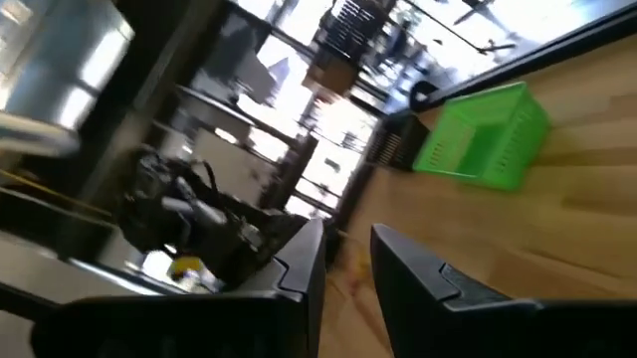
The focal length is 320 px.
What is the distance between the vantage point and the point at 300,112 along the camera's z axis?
11.154 ft

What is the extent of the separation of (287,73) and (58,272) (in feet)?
9.156

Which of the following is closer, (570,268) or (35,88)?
(570,268)

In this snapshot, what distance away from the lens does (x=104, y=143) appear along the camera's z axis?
2.961 metres

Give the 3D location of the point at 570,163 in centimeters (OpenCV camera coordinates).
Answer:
(23.1, -1.5, 30.0)

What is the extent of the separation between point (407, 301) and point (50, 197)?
3.788 meters

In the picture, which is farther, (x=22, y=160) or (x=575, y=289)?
(x=22, y=160)

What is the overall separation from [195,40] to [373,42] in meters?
1.783

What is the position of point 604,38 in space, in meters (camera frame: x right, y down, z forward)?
(0.284, -0.143, 0.325)

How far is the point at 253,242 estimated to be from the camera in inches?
16.24

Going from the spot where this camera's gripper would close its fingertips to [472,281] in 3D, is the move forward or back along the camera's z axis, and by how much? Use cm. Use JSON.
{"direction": "back", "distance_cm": 4.1}

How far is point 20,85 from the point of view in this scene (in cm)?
203.5

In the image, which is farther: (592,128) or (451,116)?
(451,116)

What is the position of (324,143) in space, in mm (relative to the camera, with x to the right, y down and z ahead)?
(4, -382, 3471)

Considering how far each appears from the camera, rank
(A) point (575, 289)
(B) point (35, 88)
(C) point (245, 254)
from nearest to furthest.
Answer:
(A) point (575, 289) < (C) point (245, 254) < (B) point (35, 88)

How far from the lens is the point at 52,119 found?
93.01 inches

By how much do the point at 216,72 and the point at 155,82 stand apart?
1.850ft

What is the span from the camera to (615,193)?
0.252 meters

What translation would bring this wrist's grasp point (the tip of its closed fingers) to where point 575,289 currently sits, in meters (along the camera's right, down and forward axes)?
(0.181, 0.066, 0.136)

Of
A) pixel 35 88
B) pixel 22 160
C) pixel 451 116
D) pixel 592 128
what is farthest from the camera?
pixel 22 160

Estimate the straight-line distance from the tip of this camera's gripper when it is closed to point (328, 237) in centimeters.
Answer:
66.6

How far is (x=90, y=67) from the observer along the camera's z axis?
2.555 meters

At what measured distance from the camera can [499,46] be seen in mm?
2260

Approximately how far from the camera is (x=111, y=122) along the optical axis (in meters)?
2.956

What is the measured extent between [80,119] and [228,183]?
4.307ft

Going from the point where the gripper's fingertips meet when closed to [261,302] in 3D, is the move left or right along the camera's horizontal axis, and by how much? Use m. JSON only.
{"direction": "left", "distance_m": 0.018}

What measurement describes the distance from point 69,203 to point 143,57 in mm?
1512
